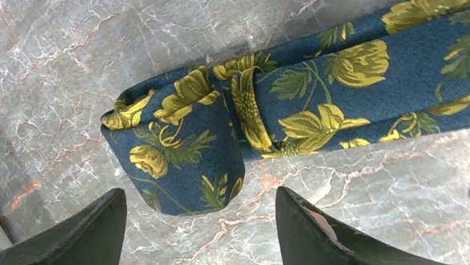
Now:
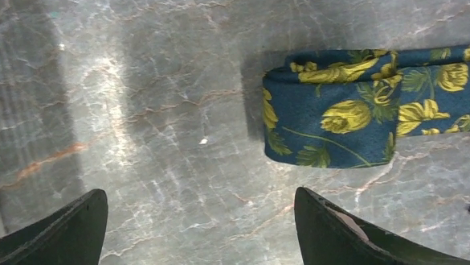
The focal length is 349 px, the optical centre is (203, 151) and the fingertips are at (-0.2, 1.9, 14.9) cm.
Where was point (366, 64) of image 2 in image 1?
[140, 102]
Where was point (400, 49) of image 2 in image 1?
[285, 39]
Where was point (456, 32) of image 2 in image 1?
out of view
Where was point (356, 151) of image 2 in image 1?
[175, 198]
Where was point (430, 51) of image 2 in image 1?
[318, 36]
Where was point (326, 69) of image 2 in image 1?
[111, 115]
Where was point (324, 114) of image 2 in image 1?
[131, 160]
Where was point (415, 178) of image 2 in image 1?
[373, 199]
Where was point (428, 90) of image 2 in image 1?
[320, 92]
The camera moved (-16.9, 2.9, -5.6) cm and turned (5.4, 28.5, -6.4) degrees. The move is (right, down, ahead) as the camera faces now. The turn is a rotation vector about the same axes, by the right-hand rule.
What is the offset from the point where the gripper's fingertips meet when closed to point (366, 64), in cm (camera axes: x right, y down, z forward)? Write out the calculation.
Match in image 1: (140, 102)
Lens distortion: small
With the camera's turn undone = (140, 102) rotated by (-5.4, -28.5, 6.4) degrees = (-68, 108)
Parallax in x = -68 - 366 = -434 px
Pixels from centre = -68 - 203 = -271 px
Depth = (focal length * move right - pixels from centre * move ahead) / parallax = (349 * (-16.9) - (-271) * (-5.6)) / (-434) = (-5898.1 - 1517.6) / (-434) = -7415.7 / (-434) = 17.1 cm
Right of the camera = (x - centre x) * depth / focal length = (366 - 203) * 17.1 / 349 = 8.0 cm
Down from the camera = (y - centre y) * depth / focal length = (64 - 151) * 17.1 / 349 = -4.3 cm
Offset = (right, down, depth) - fingertips = (8.0, -4.3, 17.1) - (-0.2, 1.9, 14.9) = (8.2, -6.2, 2.2) cm
Between the fingers? no
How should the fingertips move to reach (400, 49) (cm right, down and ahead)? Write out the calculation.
Match in image 1: (285, 39)
Lens distortion: small
With the camera's turn undone = (285, 39) rotated by (-5.4, -28.5, 6.4) degrees = (118, 75)
Parallax in x = 118 - 400 = -282 px
Pixels from centre = 118 - 203 = -85 px
Depth = (focal length * move right - pixels from centre * move ahead) / parallax = (349 * (-16.9) - (-85) * (-5.6)) / (-282) = (-5898.1 - 476) / (-282) = -6374.1 / (-282) = 22.6 cm
Right of the camera ~ 12.9 cm
Down from the camera ~ -6.7 cm
Offset = (right, down, depth) - fingertips = (12.9, -6.7, 22.6) - (-0.2, 1.9, 14.9) = (13.1, -8.6, 7.7) cm
Between the fingers? no
